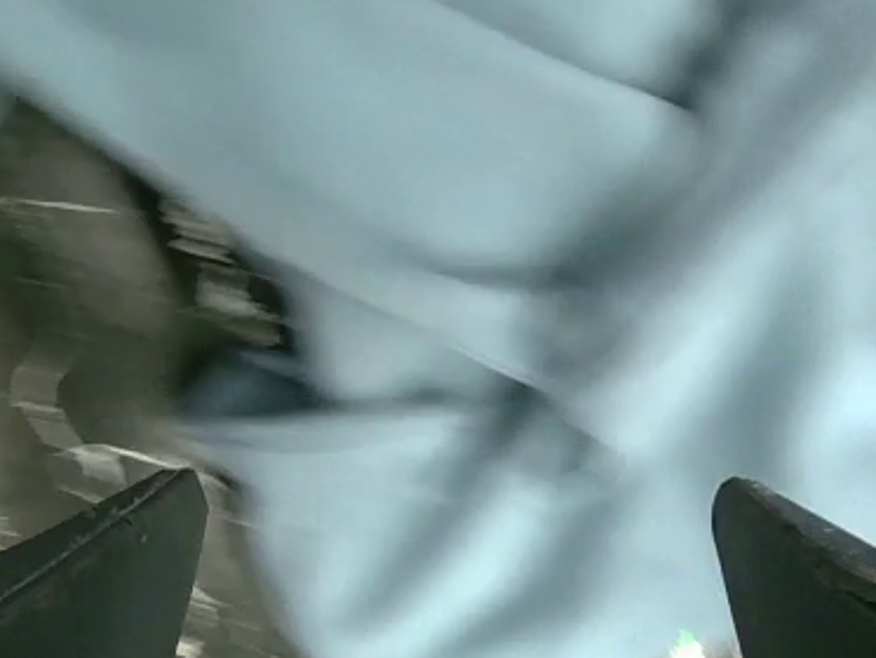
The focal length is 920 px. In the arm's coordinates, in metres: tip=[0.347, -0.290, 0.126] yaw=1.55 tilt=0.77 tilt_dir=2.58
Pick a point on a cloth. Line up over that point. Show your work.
Cloth: pixel (578, 109)
Where the gripper would land: (286, 378)
Offset right in the image ~ 0.056 m
Offset up in the image ~ 0.066 m
Image right, in the arm's axes = (cos(yaw), sin(yaw)) = (cos(1.55), sin(1.55)) = (0.021, 1.000)
Image up, in the arm's axes = (-sin(yaw), cos(yaw)) = (-1.000, 0.021)
Move = offset right * image right + offset up * image up = 0.056 * (0.021, 1.000) + 0.066 * (-1.000, 0.021) = (-0.065, 0.057) m
New position = tip + move = (0.347, -0.290) + (-0.065, 0.057) = (0.282, -0.233) m
Distance to move = sqrt((-0.065)**2 + 0.057**2) = 0.086 m
Lined up before the move (within 0.02 m)? 0.086 >= 0.02, so no
